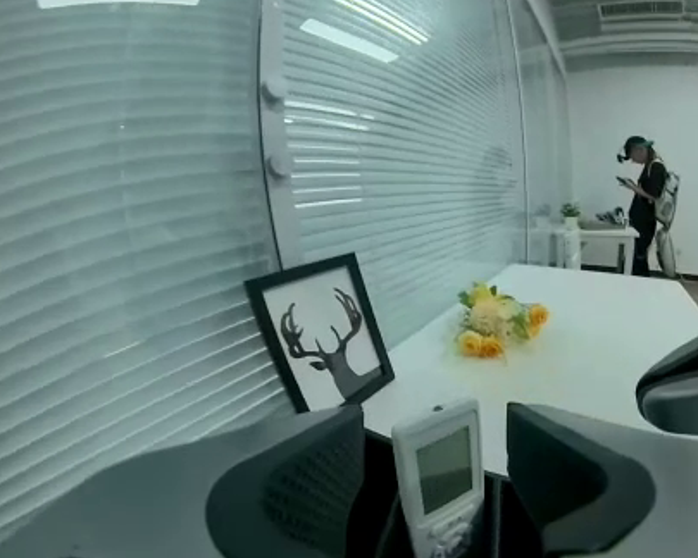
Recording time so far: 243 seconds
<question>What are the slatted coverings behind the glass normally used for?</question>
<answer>They are blinds, used to block light and give privacy.</answer>
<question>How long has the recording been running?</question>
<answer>243 seconds</answer>
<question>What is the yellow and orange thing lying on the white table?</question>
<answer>A bunch of flowers</answer>
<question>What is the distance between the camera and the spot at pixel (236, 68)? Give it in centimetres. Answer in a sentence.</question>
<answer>Seen from the camera, the spot at pixel (236, 68) lies at a depth of 28.0 centimetres.</answer>
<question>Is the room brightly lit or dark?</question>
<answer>Brightly lit</answer>
